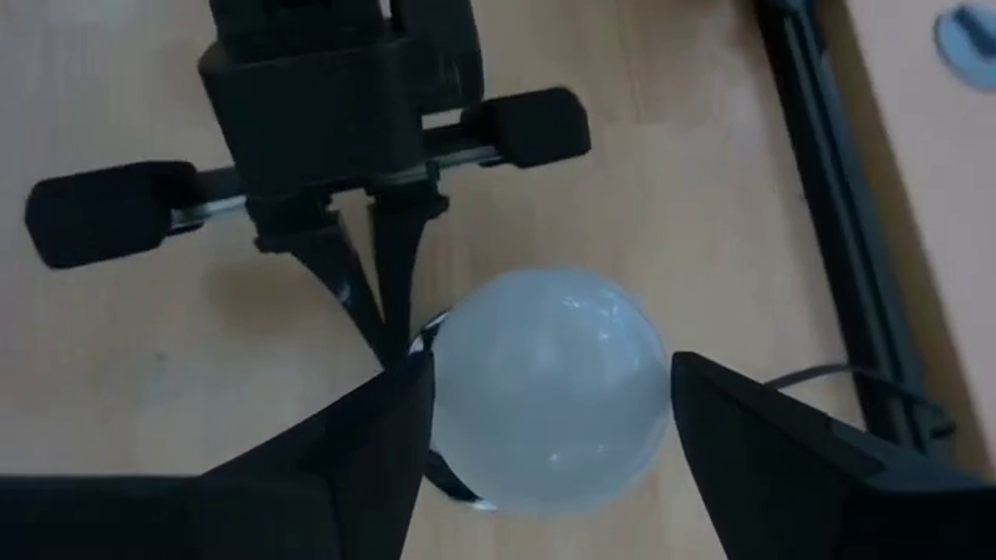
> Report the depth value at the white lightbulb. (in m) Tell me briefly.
It's about 0.109 m away.
